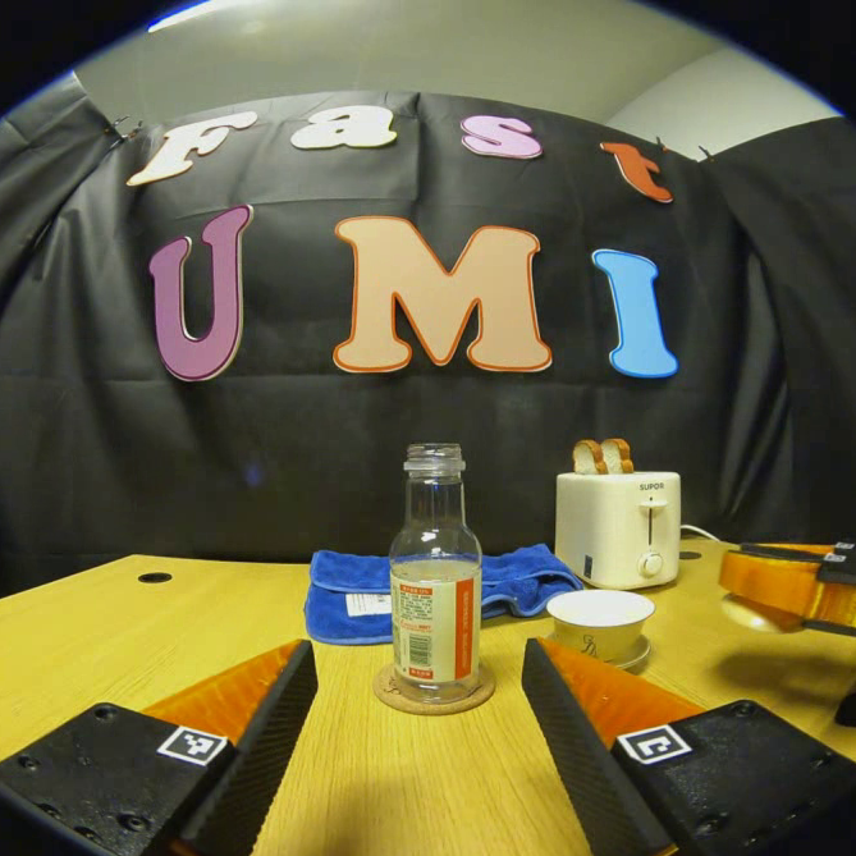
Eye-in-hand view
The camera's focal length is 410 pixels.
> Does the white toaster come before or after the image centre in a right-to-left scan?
Before
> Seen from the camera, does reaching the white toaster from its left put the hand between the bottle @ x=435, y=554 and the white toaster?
Yes
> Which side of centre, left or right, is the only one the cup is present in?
Right
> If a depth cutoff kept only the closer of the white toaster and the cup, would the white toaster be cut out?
Yes
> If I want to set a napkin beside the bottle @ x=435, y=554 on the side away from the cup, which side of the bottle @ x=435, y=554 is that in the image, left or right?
Left
